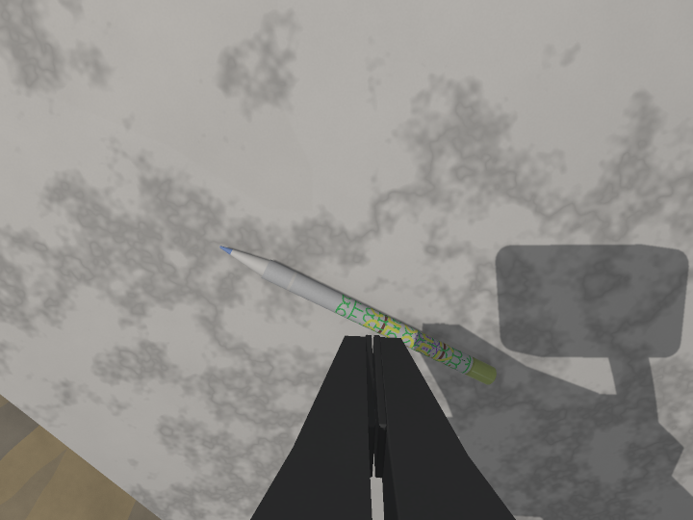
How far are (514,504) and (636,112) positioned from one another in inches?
8.53

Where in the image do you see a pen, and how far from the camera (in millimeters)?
(366, 316), 187 millimeters

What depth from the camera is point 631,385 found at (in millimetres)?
205

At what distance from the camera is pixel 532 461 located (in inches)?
8.98

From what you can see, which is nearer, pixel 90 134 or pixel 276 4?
pixel 276 4

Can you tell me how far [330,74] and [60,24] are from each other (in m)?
0.102

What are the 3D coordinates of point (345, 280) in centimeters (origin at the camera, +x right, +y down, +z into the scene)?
(-0.1, 1.0, 19.0)

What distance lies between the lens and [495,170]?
167 mm

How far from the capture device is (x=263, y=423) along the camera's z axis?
8.89 inches

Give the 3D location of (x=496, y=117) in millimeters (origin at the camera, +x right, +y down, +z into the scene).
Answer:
(58, -55, 159)

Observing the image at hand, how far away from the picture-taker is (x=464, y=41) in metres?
0.150

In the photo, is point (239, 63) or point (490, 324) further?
point (490, 324)

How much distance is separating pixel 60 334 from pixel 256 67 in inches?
6.49

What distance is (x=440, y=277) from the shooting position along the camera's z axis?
0.613ft

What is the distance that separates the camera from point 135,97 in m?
0.162

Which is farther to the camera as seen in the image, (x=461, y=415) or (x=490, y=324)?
(x=461, y=415)

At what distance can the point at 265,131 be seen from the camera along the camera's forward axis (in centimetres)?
16.5

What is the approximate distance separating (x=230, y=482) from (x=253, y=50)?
232 millimetres
